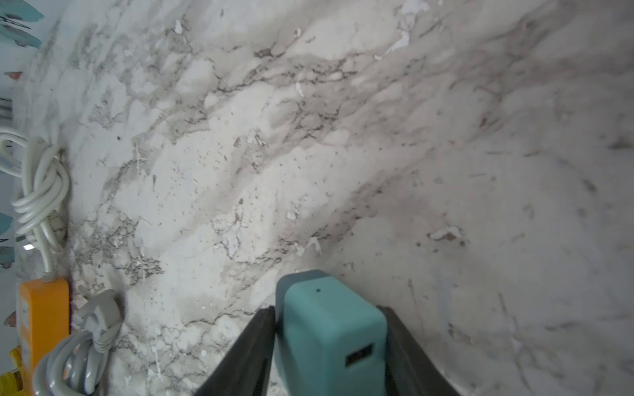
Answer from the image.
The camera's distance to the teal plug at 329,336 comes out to 7 centimetres.
